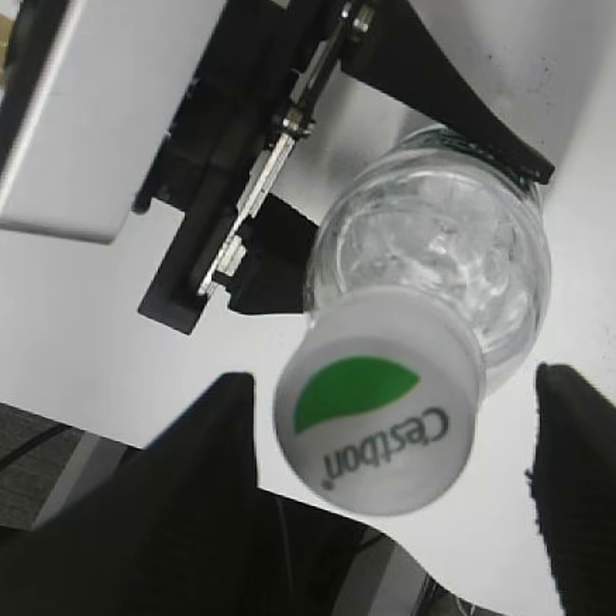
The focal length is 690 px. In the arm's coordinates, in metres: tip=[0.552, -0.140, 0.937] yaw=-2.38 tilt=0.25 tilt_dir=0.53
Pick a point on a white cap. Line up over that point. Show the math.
White cap: pixel (378, 398)
Spot straight below the gripper: (395, 424)
Error right in the image ≈ 0.002 m
Error up in the image ≈ 0.017 m
Image right, in the arm's axes = (cos(yaw), sin(yaw)) = (cos(-2.38), sin(-2.38)) = (-0.724, -0.690)
Image up, in the arm's axes = (-sin(yaw), cos(yaw)) = (0.690, -0.724)
Move = error right × image right + error up × image up = 0.002 × (-0.724, -0.690) + 0.017 × (0.690, -0.724) = (0.010, -0.014) m
Target = tip + move = (0.552, -0.140) + (0.010, -0.014) = (0.562, -0.154) m
Distance to move = √(0.010² + (-0.014)²) = 0.017 m
Lined up already (within 0.02 m)? 0.017 < 0.02, so yes
